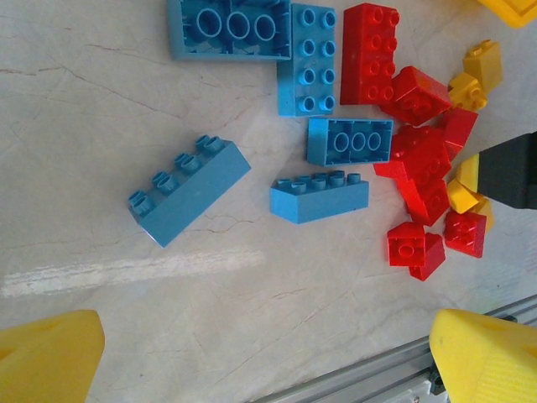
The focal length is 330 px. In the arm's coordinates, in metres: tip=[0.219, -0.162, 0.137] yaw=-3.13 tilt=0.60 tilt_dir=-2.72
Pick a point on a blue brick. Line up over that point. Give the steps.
Blue brick: at (181, 193)
Spot straight below the gripper: (171, 238)
Gap right in the image ≈ 0.007 m
Gap up in the image ≈ 0.023 m
Image right, in the arm's axes = (cos(yaw), sin(yaw)) = (cos(-3.13), sin(-3.13)) = (-1.000, -0.012)
Image up, in the arm's axes = (-sin(yaw), cos(yaw)) = (0.012, -1.000)
Move = gap right × image right + gap up × image up = 0.007 × (-1.000, -0.012) + 0.023 × (0.012, -1.000) = (-0.007, -0.023) m
New position = tip + move = (0.219, -0.162) + (-0.007, -0.023) = (0.212, -0.185) m
Length of the move = √((-0.007)² + (-0.023)²) = 0.024 m
Already lined up (within 0.02 m)? 0.024 ≥ 0.02, so no
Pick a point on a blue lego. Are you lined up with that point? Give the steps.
Blue lego: at (210, 29)
Spot straight below the gripper: (171, 238)
Gap right in the image ≈ 0.031 m
Gap up in the image ≈ 0.105 m
Image right, in the arm's axes = (cos(yaw), sin(yaw)) = (cos(-3.13), sin(-3.13)) = (-1.000, -0.012)
Image up, in the arm's axes = (-sin(yaw), cos(yaw)) = (0.012, -1.000)
Move = gap right × image right + gap up × image up = 0.031 × (-1.000, -0.012) + 0.105 × (0.012, -1.000) = (-0.030, -0.105) m
New position = tip + move = (0.219, -0.162) + (-0.030, -0.105) = (0.189, -0.267) m
Length of the move = √((-0.030)² + (-0.105)²) = 0.109 m
Lined up (within 0.02 m)? 0.109 ≥ 0.02, so no
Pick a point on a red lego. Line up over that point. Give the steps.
Red lego: at (370, 42)
Spot straight below the gripper: (171, 238)
Gap right in the image ≈ 0.138 m
Gap up in the image ≈ 0.108 m
Image right, in the arm's axes = (cos(yaw), sin(yaw)) = (cos(-3.13), sin(-3.13)) = (-1.000, -0.012)
Image up, in the arm's axes = (-sin(yaw), cos(yaw)) = (0.012, -1.000)
Move = gap right × image right + gap up × image up = 0.138 × (-1.000, -0.012) + 0.108 × (0.012, -1.000) = (-0.137, -0.110) m
New position = tip + move = (0.219, -0.162) + (-0.137, -0.110) = (0.082, -0.272) m
Length of the move = √((-0.137)² + (-0.110)²) = 0.176 m
Already lined up (within 0.02 m)? 0.176 ≥ 0.02, so no
